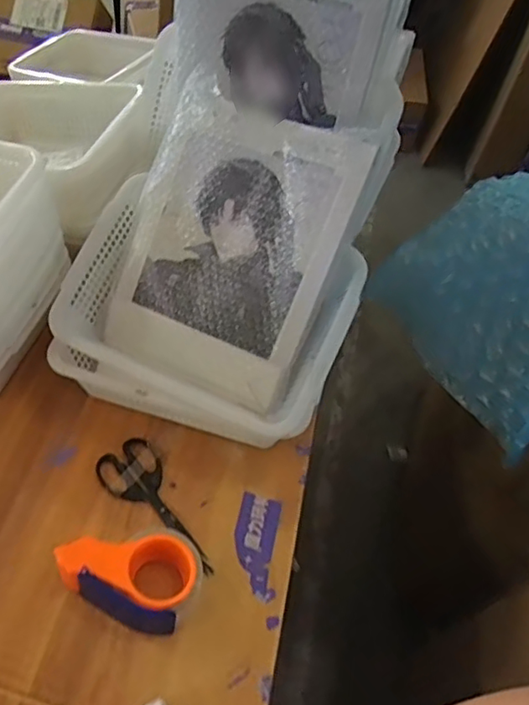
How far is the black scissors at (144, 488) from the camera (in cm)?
71.7
